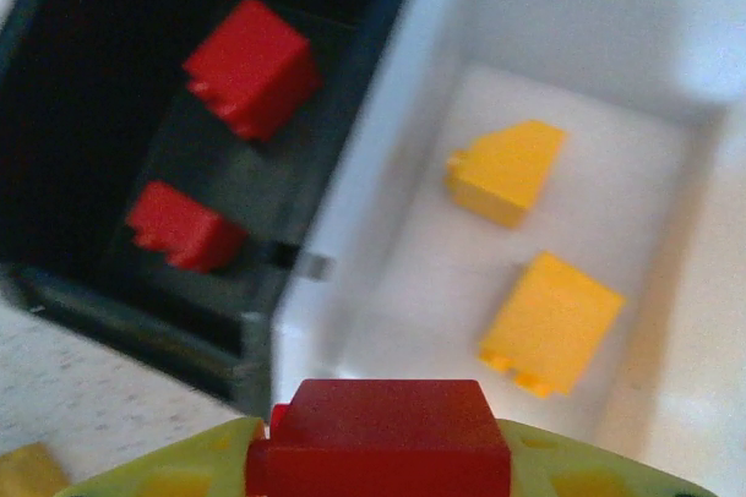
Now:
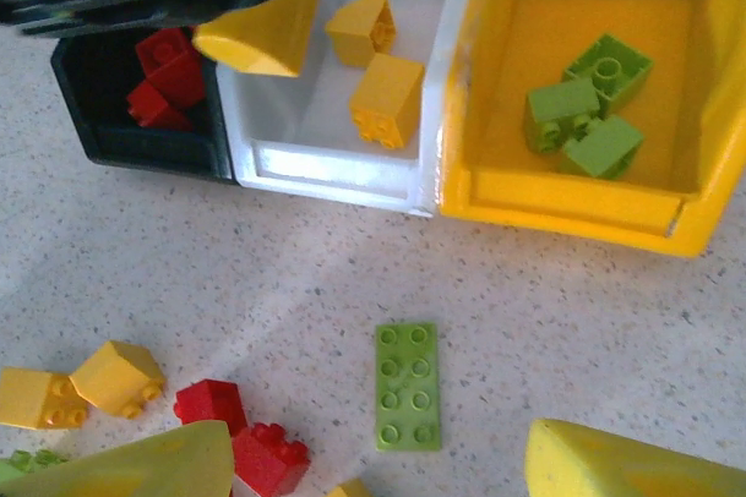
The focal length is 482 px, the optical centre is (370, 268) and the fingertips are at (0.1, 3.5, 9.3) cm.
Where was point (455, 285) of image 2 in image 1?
out of view
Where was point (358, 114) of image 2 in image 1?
[496, 356]
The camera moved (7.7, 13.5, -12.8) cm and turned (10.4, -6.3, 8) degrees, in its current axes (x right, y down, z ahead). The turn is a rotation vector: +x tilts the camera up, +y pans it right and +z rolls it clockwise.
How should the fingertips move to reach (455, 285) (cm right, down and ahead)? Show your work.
In image 1: out of view, so can't triangulate
Estimated depth ≈ 26.2 cm
Right of the camera = (x − centre x) × depth ÷ focal length = (455 − 370) × 26.2 ÷ 482 = 4.6 cm
Down from the camera = (y − centre y) × depth ÷ focal length = (285 − 268) × 26.2 ÷ 482 = 0.9 cm
From the fingertips = (right, down, depth) − fingertips = (4.6, 0.9, 26.2) − (0.1, 3.5, 9.3) = (4.5, -2.6, 16.9) cm
Is that point where the fingertips would close? no
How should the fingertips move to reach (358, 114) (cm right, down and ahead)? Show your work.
In image 1: (496, 356)
Lens distortion: small
With the camera's turn undone = (496, 356) rotated by (-10.4, 6.3, -8) degrees = (581, 431)
Parallax in y = 431 − 114 = 317 px
Pixels from centre = 431 − 268 = 163 px
Depth = (focal length × move down − pixels from centre × move ahead) ÷ parallax = (482 × 13.5 − 163 × (-12.8)) ÷ 317 = (6507 − (-2086.4)) ÷ 317 = 8593.4 ÷ 317 = 27.1 cm
Right of the camera = (x − centre x) × depth ÷ focal length = (358 − 370) × 27.1 ÷ 482 = -0.7 cm
Down from the camera = (y − centre y) × depth ÷ focal length = (114 − 268) × 27.1 ÷ 482 = -8.7 cm
From the fingertips = (right, down, depth) − fingertips = (-0.7, -8.7, 27.1) − (0.1, 3.5, 9.3) = (-0.8, -12.2, 17.8) cm
Is that point where the fingertips would close? no
